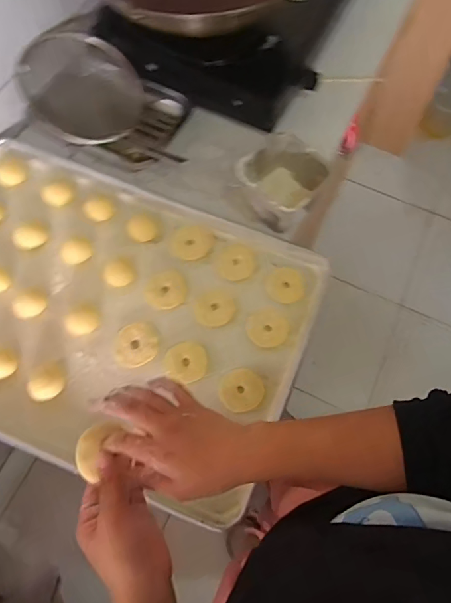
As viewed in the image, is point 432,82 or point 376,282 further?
point 376,282

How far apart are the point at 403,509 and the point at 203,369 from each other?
393 mm

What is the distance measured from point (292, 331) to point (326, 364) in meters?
0.801

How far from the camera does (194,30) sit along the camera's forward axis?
655mm

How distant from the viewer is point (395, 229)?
5.171 ft

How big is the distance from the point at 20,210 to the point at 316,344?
94.9 centimetres

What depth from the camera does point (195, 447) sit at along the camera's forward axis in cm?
39.8

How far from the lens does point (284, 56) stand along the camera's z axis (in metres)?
0.765

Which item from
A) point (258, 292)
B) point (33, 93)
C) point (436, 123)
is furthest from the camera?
point (436, 123)

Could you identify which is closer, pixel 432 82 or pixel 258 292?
pixel 258 292

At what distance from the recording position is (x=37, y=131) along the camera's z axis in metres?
0.765

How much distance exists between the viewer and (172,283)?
2.190 ft

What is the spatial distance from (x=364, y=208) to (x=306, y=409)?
0.789 metres

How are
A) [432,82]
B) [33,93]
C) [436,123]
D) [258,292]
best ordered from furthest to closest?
[436,123], [432,82], [33,93], [258,292]

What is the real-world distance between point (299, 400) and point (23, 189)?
0.918 metres

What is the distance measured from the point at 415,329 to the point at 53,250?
1.097m

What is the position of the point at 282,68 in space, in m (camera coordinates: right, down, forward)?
(0.104, -0.419, 0.767)

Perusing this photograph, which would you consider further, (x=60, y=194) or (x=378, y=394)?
(x=378, y=394)

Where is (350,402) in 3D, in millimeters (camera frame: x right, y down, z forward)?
(396, 318, 1364)

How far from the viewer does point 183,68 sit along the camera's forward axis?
2.483 feet

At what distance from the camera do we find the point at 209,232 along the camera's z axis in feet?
2.281

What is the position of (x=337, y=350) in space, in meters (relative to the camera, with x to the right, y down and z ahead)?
(0.361, 0.156, 1.387)

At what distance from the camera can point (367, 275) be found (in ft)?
5.499
